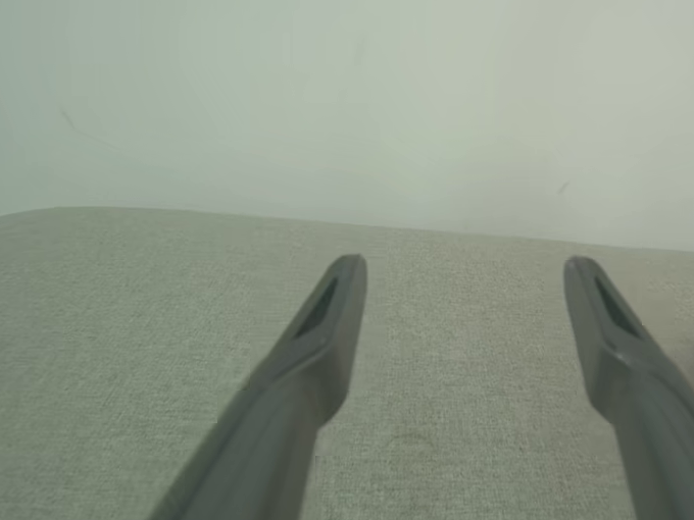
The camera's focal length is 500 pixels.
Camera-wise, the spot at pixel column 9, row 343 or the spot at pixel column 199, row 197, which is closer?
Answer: the spot at pixel column 9, row 343
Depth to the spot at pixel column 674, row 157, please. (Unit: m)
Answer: 0.553 m
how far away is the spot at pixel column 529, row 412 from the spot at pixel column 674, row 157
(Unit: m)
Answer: 0.482 m
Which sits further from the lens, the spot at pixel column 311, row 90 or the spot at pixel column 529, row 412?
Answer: the spot at pixel column 311, row 90
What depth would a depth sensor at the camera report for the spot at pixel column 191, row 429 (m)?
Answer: 0.251 m
